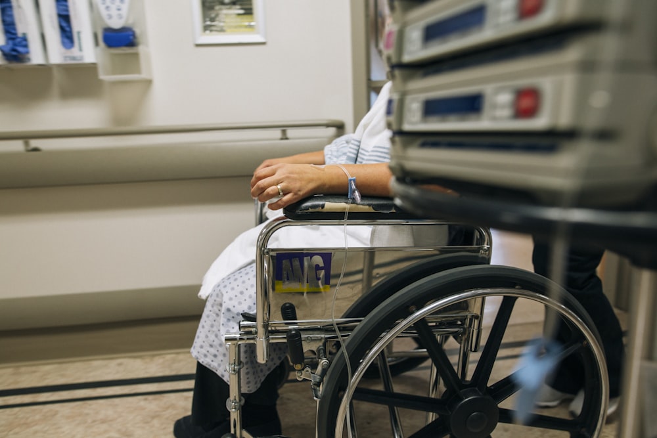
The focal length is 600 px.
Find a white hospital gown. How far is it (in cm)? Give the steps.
Pixel: (241, 259)
Endpoints: (202, 361), (388, 83)
Apparent size = sqrt((388 - 202)^2 + (361 - 83)^2) = 334 px
True size: about 78.7 cm
Distance from the camera = focal length * true size / apparent size = 600 * 78.7 / 334 = 141.4 cm
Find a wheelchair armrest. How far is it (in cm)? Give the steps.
Pixel: (339, 207)
Endpoints: (283, 209), (416, 217)
Apparent size = sqrt((416 - 283)^2 + (217 - 209)^2) = 133 px
True size: about 25.5 cm
Distance from the camera = focal length * true size / apparent size = 600 * 25.5 / 133 = 115.0 cm
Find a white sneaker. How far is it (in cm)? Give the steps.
Pixel: (580, 403)
Endpoints: (569, 404), (617, 405)
Apparent size = sqrt((617 - 569)^2 + (405 - 404)^2) = 48 px
True size: about 13.8 cm
Distance from the camera = focal length * true size / apparent size = 600 * 13.8 / 48 = 172.5 cm
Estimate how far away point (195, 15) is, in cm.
203.9
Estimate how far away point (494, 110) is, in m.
0.707
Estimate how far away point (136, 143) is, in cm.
210.1
